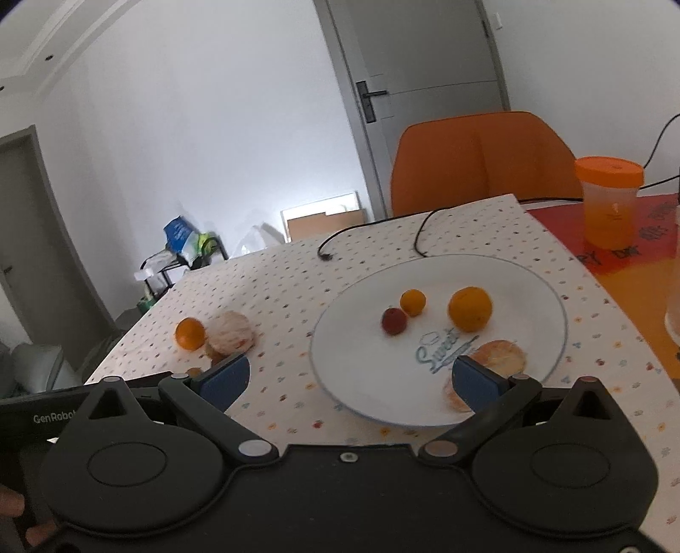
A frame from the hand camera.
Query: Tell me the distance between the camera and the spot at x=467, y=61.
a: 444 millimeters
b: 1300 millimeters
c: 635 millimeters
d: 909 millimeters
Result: b
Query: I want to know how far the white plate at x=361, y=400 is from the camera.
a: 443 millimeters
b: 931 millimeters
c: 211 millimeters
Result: c
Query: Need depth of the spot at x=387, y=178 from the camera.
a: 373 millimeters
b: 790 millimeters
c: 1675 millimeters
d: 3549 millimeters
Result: c
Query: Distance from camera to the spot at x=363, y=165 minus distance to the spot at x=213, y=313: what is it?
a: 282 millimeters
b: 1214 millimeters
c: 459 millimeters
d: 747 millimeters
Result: b
